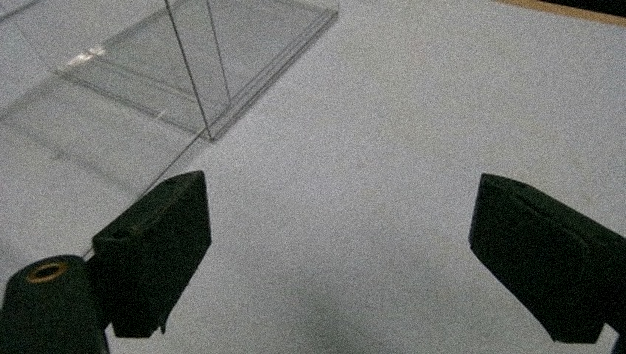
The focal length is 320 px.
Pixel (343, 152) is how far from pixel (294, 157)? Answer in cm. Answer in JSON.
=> {"value_cm": 3.1}
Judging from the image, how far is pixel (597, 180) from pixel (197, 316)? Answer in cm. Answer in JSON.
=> {"value_cm": 23.5}
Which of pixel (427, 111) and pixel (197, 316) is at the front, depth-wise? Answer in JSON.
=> {"value": "pixel (197, 316)"}
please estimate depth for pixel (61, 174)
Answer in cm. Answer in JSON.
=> {"value_cm": 18.8}
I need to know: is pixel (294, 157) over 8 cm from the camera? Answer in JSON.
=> {"value": true}
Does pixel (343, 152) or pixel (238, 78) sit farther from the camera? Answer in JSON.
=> {"value": "pixel (238, 78)"}
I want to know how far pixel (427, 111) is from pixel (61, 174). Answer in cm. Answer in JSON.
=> {"value_cm": 23.6}
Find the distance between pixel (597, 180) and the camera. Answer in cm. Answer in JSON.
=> {"value_cm": 19.1}
